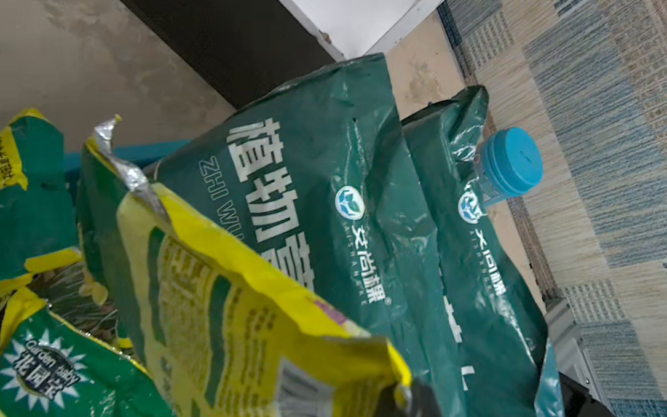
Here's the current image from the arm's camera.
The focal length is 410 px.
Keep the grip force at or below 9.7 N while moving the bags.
quick q: the spot at column 605, row 50 under 200 millimetres from the cam? Write 1 for yes and 0 for no. Answer: 0
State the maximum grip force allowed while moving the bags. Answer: The maximum grip force allowed is 9.7 N.
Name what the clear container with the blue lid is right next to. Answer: A dark green bag
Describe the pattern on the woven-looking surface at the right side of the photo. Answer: It has a patchwork of streaky blue-grey and beige blocks.
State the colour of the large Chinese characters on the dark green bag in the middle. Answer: The large characters are white.
depth from camera for the yellow fertilizer bag near column 235, row 325 Answer: 113 millimetres.
